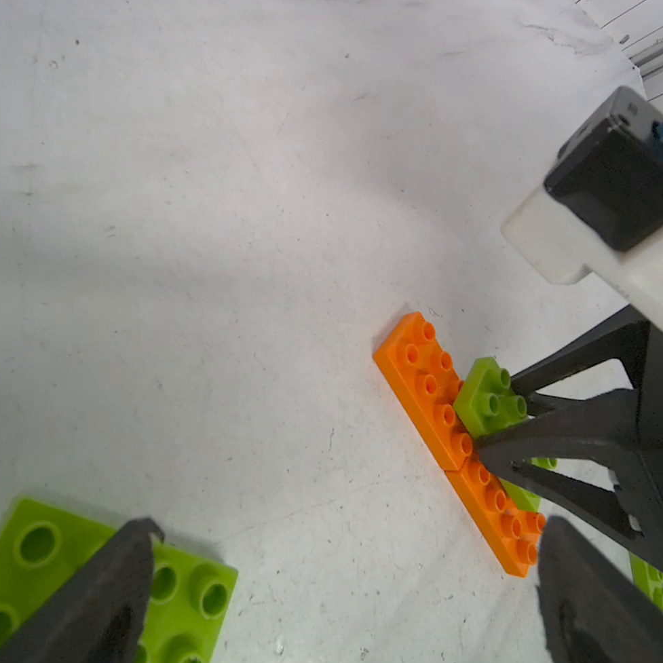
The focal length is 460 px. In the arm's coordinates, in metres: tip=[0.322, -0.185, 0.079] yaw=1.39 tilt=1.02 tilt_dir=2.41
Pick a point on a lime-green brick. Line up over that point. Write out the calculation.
Lime-green brick: pixel (49, 539)
Going straight down, the gripper lands at: (192, 508)
Offset right in the picture ≈ -0.040 m
Offset up in the picture ≈ -0.003 m
Picture right, in the arm's axes = (cos(yaw), sin(yaw)) = (cos(1.39), sin(1.39)) = (0.180, 0.984)
Picture up, in the arm's axes = (-sin(yaw), cos(yaw)) = (-0.984, 0.180)
Move = offset right * picture right + offset up * picture up = -0.040 * (0.180, 0.984) + (-0.003) * (-0.984, 0.180) = (-0.004, -0.040) m
New position = tip + move = (0.322, -0.185) + (-0.004, -0.040) = (0.318, -0.225) m
Distance to move = sqrt((-0.004)^2 + (-0.040)^2) = 0.040 m
Lined up before the move (within 0.02 m)? 0.040 >= 0.02, so no
